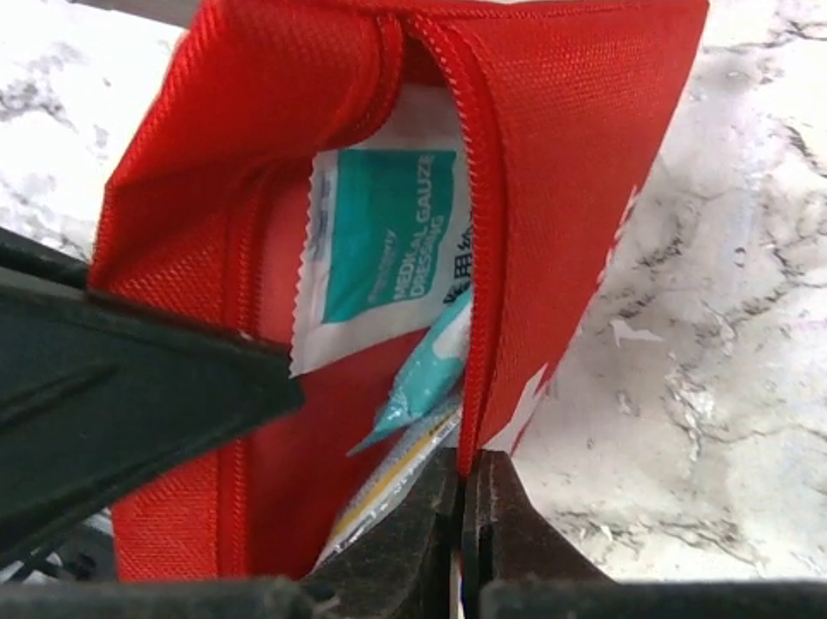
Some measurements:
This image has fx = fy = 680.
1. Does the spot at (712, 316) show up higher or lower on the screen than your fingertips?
higher
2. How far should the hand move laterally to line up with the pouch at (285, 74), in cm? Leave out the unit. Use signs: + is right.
-2.4
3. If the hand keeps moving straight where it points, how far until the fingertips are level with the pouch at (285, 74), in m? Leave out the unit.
0.014
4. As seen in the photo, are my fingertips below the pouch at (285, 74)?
yes
